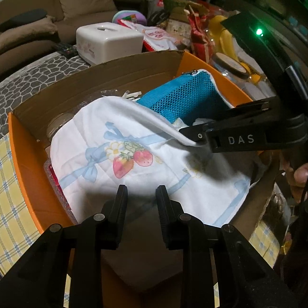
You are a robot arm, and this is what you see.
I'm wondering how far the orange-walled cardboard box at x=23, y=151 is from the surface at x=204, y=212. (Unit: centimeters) approx. 18.2cm
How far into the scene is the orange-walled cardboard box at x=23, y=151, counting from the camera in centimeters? approx. 9.5cm
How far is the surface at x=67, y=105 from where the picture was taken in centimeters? approx. 15.8cm
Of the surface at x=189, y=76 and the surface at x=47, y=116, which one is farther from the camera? the surface at x=189, y=76
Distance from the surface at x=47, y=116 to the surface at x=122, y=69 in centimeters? approx. 12.2cm
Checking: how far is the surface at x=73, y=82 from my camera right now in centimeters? approx. 14.2cm
